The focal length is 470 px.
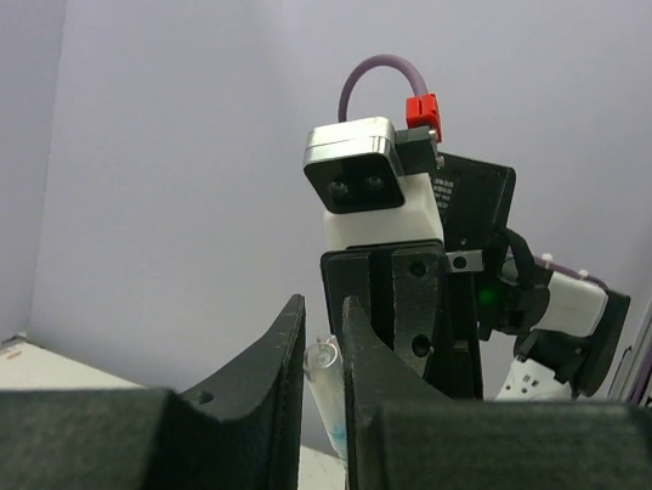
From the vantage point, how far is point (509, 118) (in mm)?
682

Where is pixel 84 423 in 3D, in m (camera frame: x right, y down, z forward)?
(-0.017, 0.013, 0.034)

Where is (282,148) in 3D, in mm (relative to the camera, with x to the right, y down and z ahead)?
(-70, -155, 773)

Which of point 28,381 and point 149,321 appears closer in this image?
point 28,381

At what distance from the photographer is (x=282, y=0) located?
74.1cm

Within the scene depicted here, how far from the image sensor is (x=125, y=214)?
2.826 ft

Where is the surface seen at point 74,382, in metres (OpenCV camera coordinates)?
(-0.407, 0.222, 0.776)

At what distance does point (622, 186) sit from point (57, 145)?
37.11 inches

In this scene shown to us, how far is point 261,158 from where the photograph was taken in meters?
0.784

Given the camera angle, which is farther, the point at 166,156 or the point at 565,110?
the point at 166,156

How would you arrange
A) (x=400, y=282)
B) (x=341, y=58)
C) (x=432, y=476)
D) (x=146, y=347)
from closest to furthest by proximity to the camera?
(x=432, y=476) < (x=400, y=282) < (x=341, y=58) < (x=146, y=347)

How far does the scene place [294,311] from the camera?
135 millimetres

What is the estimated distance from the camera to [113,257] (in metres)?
0.879

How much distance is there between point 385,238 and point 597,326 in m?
0.380

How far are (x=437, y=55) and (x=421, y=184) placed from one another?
0.549m

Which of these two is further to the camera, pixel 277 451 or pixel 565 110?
pixel 565 110

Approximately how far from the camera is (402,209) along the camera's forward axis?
218mm

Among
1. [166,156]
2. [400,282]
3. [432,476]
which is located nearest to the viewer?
[432,476]

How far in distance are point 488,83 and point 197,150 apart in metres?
0.478

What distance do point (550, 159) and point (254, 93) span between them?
1.539 feet

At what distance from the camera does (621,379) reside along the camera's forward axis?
2.215 feet

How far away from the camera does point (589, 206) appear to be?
669mm

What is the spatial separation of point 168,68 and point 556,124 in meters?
0.623
